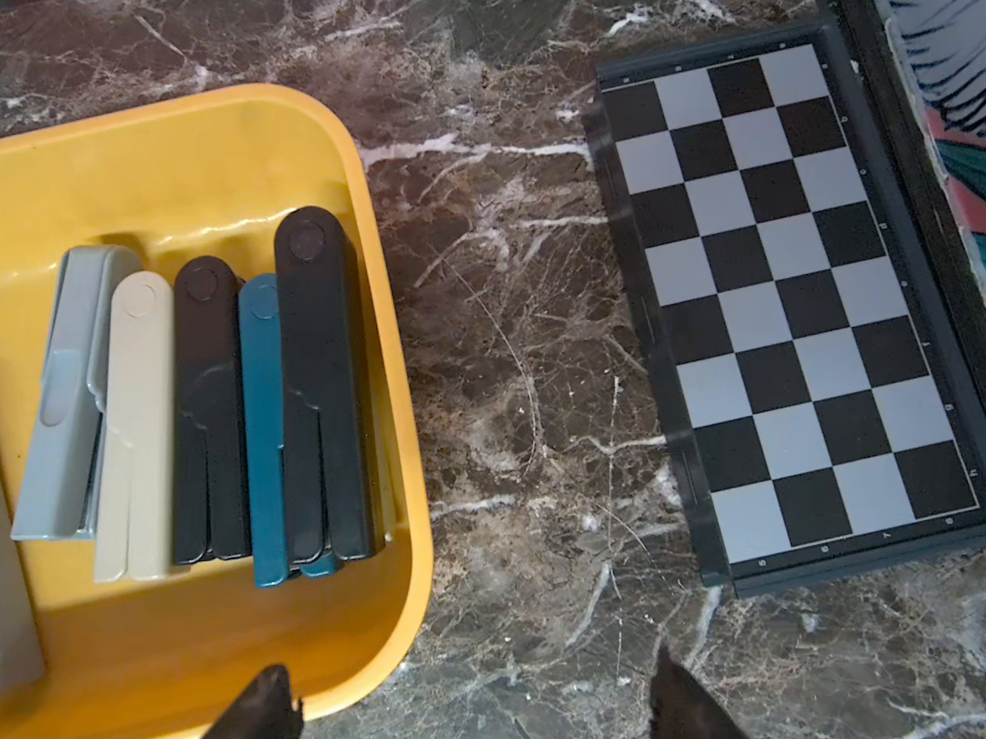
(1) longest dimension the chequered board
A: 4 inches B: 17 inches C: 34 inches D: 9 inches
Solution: D
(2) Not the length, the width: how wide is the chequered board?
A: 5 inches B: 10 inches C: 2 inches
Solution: A
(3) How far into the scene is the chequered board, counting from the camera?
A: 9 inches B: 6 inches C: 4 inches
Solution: A
